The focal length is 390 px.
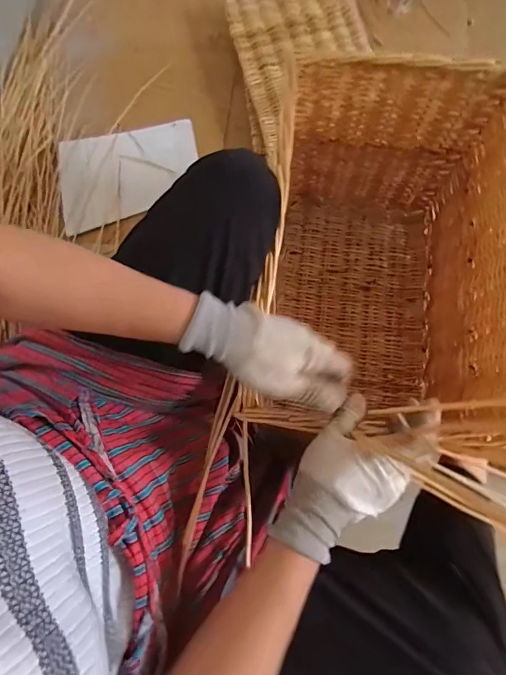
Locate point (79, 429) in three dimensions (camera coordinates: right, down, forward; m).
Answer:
(-0.163, 0.086, 0.365)

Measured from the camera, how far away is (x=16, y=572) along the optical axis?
21.5 centimetres

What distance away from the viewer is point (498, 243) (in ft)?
1.847

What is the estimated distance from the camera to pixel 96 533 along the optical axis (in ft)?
0.956

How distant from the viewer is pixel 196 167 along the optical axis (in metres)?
0.437

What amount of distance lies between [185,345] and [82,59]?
1.111 meters

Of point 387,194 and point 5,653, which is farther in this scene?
point 387,194

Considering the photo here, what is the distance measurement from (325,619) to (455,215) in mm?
675

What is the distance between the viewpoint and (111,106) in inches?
39.67

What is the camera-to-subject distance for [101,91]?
1.028 meters

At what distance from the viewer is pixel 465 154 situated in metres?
0.677

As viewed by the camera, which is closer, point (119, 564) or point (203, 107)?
point (119, 564)

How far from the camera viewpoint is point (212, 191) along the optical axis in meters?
0.432

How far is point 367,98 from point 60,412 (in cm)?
61.7

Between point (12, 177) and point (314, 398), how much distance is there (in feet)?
3.136

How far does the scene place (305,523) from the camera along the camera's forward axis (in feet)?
1.085

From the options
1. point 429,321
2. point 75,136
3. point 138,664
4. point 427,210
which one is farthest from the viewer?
point 75,136

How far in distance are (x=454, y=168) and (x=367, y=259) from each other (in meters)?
0.230

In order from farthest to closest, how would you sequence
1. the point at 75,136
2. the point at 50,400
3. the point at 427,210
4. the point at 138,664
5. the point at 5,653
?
the point at 75,136 > the point at 427,210 > the point at 50,400 > the point at 138,664 > the point at 5,653

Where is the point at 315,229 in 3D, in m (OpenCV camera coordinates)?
(0.146, -0.247, 0.885)

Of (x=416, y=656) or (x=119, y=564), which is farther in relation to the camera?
(x=416, y=656)

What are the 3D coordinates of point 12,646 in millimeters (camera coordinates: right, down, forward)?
(-117, 151, 190)

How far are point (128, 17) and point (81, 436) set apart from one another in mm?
1246
